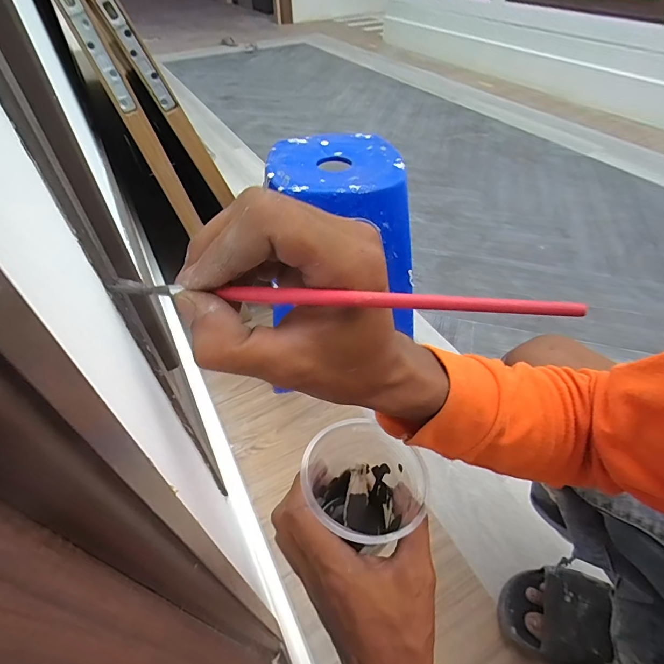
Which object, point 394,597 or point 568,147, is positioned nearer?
point 394,597

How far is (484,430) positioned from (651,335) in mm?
1127

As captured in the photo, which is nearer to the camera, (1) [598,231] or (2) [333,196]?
(2) [333,196]

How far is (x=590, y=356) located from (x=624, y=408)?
0.694 feet

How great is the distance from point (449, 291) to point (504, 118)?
1.69 m

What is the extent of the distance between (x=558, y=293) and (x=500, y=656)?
0.96 metres

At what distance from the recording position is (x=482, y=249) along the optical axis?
1343mm

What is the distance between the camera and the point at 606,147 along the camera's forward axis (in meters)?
1.94

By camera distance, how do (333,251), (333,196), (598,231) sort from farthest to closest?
(598,231) → (333,196) → (333,251)

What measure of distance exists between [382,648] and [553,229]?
1.50 metres

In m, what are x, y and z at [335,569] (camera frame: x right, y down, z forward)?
(0.002, 0.157, 0.257)

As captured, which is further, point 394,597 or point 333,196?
point 333,196

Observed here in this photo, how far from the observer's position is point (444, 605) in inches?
25.48

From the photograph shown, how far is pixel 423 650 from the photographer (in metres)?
0.25

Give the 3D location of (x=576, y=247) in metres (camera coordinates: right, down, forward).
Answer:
(0.831, -0.289, 1.322)

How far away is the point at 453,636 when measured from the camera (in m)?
0.62

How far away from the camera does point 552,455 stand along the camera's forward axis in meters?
0.30

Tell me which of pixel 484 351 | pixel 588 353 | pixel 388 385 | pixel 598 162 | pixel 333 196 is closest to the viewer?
pixel 388 385

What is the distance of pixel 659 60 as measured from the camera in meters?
1.96

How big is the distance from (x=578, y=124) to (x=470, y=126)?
0.58 meters

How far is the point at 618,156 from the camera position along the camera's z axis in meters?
1.85

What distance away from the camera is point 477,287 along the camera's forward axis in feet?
3.97

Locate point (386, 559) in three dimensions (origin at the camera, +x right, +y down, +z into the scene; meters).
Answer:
(0.038, 0.159, 0.271)
